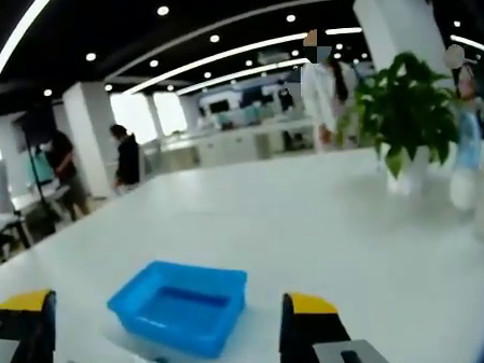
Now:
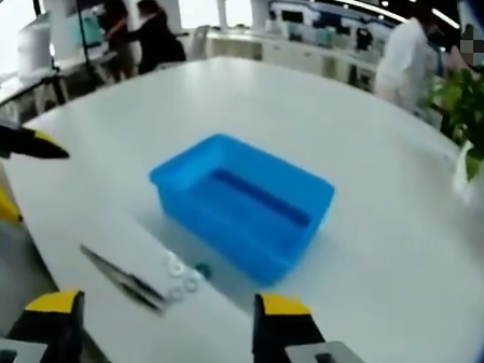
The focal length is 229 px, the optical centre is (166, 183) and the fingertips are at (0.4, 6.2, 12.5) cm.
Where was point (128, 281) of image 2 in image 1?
out of view
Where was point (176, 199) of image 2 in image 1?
[132, 319]
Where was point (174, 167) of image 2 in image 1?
[125, 294]
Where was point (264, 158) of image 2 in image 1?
[191, 270]
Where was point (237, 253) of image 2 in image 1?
[182, 344]
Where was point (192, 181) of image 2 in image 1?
[142, 302]
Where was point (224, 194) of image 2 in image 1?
[169, 304]
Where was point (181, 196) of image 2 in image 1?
[136, 315]
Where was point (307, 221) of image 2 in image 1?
[229, 302]
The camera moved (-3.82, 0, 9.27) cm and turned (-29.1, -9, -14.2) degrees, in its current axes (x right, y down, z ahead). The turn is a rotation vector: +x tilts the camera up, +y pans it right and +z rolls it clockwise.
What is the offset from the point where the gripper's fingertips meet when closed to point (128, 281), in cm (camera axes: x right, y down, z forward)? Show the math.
Same point in image 1: out of view, so can't triangulate
Depth by eye ≈ 20.4 cm
Right of the camera ≈ -3.6 cm
Down from the camera ≈ 9.4 cm
Offset = (right, down, depth) − fingertips = (-3.6, 9.4, 20.4) − (0.4, 6.2, 12.5) = (-4.0, 3.2, 7.9) cm
Between the fingers? no
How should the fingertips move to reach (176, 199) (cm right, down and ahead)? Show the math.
Same point in image 1: (132, 319)
Lens distortion: too large to triangulate
Depth by eye ≈ 23.4 cm
Right of the camera = (x − centre x) × depth / focal length = (176 − 166) × 23.4 / 229 = 1.0 cm
Down from the camera = (y − centre y) × depth / focal length = (199 − 183) × 23.4 / 229 = 1.6 cm
Offset = (right, down, depth) − fingertips = (1.0, 1.6, 23.4) − (0.4, 6.2, 12.5) = (0.6, -4.6, 10.9) cm
Between the fingers? no
